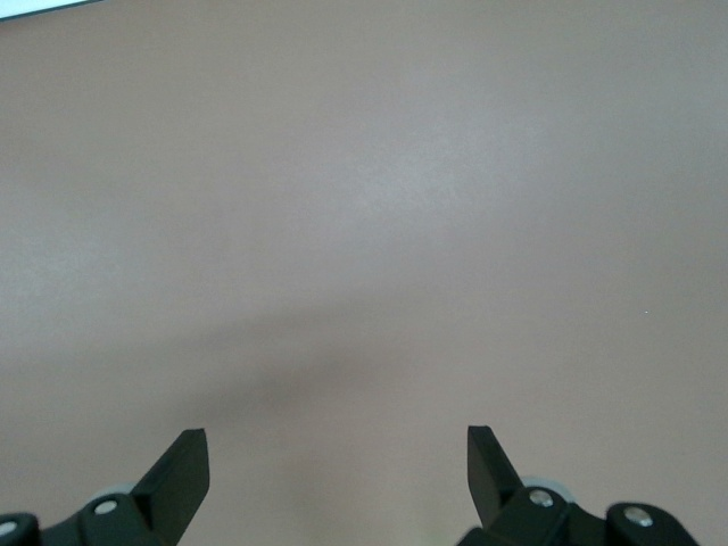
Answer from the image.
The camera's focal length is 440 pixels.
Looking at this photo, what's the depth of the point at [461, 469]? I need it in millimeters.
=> 648mm from the camera.
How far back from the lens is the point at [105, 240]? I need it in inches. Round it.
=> Close to 24in.
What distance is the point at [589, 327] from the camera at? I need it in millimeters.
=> The point at [589, 327] sits about 630mm away.
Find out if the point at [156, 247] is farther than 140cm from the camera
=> No
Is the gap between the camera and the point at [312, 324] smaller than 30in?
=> Yes
